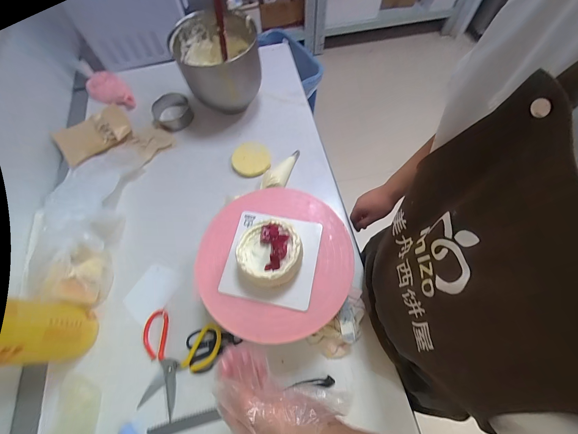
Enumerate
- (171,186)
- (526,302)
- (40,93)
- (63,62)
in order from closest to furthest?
(526,302)
(171,186)
(63,62)
(40,93)

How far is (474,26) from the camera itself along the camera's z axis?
6.706ft

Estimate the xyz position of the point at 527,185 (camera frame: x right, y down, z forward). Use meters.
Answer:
(0.189, -0.025, 0.206)

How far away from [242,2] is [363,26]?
95.7 centimetres

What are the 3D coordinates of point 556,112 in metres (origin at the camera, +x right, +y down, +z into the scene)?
(0.198, -0.077, 0.191)

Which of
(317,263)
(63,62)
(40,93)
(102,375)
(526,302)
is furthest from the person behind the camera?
(40,93)

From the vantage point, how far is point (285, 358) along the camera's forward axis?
544 mm

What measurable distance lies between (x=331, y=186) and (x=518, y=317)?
56.9 cm

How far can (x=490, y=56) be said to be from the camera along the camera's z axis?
24.9cm

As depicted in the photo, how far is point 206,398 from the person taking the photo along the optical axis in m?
0.521

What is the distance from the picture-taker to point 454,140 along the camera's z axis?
0.272 meters

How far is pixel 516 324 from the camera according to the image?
194mm

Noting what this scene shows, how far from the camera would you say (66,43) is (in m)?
0.823

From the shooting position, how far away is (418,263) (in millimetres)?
320

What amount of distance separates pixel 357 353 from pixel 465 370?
34.3cm

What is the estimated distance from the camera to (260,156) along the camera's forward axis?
2.444ft

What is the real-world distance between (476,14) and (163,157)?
2625 mm

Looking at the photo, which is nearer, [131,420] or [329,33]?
[131,420]

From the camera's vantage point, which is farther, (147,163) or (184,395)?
(147,163)

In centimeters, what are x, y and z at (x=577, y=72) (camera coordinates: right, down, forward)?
(20.4, -10.3, 18.4)

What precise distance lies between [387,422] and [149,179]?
2.611ft

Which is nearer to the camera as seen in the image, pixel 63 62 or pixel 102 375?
pixel 102 375

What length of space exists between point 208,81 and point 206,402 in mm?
753
